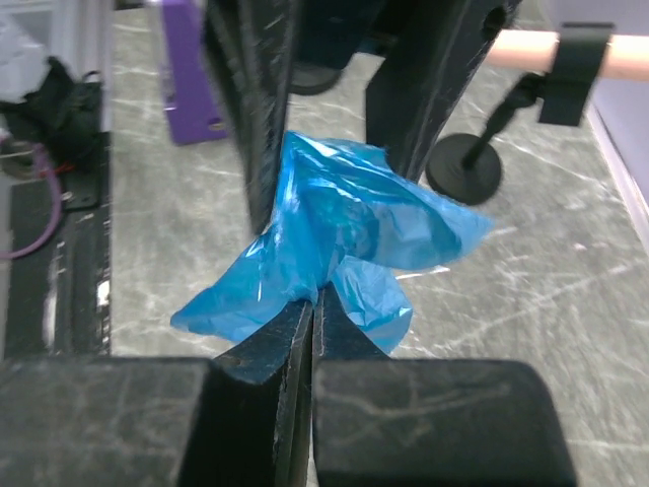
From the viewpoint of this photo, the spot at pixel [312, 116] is 59 centimetres away.
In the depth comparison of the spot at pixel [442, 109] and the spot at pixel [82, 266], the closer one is the spot at pixel [442, 109].
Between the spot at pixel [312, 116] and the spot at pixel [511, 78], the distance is 32 centimetres.
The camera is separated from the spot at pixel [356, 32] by 15 centimetres.
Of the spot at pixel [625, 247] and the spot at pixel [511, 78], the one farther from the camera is the spot at pixel [511, 78].
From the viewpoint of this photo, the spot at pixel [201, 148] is 56 centimetres away.
